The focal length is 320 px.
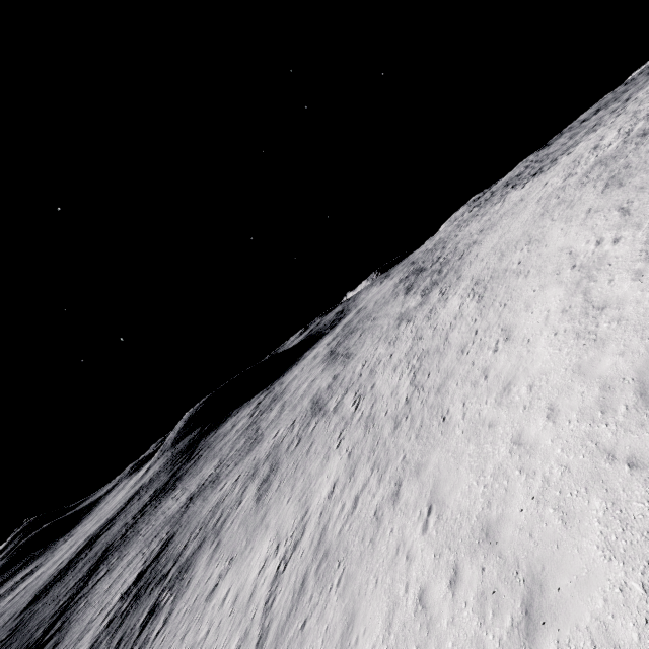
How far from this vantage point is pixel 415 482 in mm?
10828

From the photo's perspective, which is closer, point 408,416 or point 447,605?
point 447,605

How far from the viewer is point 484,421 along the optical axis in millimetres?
9789

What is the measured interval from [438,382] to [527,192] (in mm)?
27462

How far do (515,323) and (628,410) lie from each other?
6.63 meters

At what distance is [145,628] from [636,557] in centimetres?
3117

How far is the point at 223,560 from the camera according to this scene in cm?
2152

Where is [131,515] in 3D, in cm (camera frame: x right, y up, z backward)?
(-3250, -3216, -5459)

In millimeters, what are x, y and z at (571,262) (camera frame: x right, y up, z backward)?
(9006, 2275, -11836)

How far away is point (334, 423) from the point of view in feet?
76.8

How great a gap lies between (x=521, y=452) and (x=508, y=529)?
179 centimetres

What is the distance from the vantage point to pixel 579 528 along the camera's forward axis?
17.8 feet

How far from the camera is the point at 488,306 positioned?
1586 cm

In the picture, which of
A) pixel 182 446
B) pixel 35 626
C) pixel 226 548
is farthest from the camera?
pixel 182 446

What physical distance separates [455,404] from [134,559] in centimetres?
4333

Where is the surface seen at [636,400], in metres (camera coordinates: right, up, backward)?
(5.74, -1.39, -5.98)

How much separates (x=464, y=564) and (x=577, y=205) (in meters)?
16.5

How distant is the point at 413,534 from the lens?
30.0 feet

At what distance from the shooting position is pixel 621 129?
65.2 feet

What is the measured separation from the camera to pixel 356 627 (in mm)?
8742

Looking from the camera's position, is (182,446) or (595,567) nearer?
(595,567)

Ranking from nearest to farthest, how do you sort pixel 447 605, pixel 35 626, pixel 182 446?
pixel 447 605
pixel 35 626
pixel 182 446

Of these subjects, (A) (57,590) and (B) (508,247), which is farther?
(A) (57,590)
